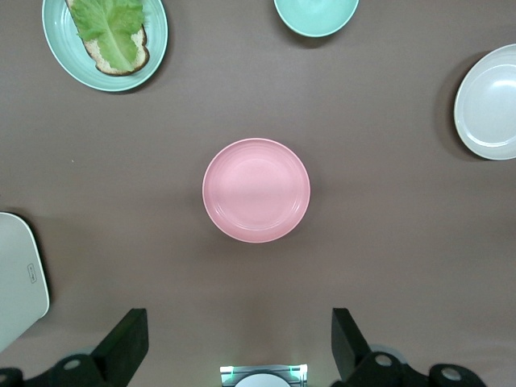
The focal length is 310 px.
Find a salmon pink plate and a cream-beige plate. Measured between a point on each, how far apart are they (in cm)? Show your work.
Salmon pink plate: at (256, 189), depth ≈ 59.6 cm
Cream-beige plate: at (490, 101), depth ≈ 55.7 cm
Gap in the image plane ≈ 45.0 cm
Depth gap = 59.6 − 55.7 = 3.9 cm
Straight-line distance = √(gap in the image plane² + depth gap²) = √(45.0² + 3.9²) = 45.2 cm
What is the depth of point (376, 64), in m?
0.547
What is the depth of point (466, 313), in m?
0.673
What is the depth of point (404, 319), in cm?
67.3
